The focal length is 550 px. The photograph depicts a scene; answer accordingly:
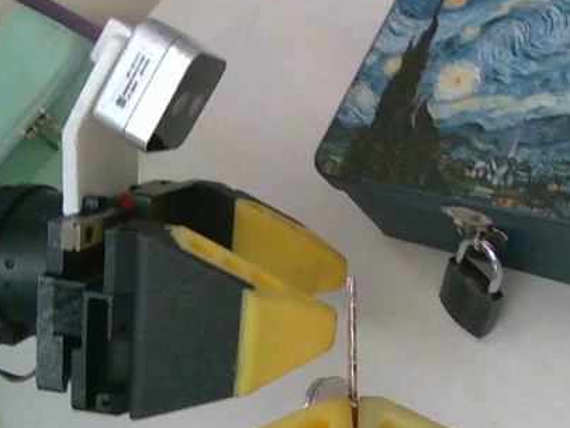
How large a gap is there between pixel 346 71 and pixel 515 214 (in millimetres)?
241

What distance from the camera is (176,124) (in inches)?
8.26

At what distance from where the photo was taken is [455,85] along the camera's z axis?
0.248 metres

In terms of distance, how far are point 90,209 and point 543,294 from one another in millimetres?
203

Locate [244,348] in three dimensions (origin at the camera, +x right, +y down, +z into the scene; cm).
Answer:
(-1.2, 4.1, 16.9)

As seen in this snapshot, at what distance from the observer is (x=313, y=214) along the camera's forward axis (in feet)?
1.188

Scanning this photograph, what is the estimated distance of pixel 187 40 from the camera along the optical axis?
0.652ft

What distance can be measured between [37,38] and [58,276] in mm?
415

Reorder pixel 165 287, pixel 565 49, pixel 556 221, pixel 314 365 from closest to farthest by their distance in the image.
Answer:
pixel 165 287 → pixel 556 221 → pixel 565 49 → pixel 314 365

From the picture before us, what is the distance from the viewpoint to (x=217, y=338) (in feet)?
0.554

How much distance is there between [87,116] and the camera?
0.199 m

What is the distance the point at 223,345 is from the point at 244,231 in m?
0.100

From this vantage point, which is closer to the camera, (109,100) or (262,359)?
(262,359)

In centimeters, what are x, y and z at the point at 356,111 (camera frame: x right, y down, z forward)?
(3.6, -5.1, 27.6)

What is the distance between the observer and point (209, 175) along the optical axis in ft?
1.461

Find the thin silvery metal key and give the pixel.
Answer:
(352, 331)

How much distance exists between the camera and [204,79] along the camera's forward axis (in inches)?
8.22

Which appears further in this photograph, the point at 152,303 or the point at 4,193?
the point at 4,193
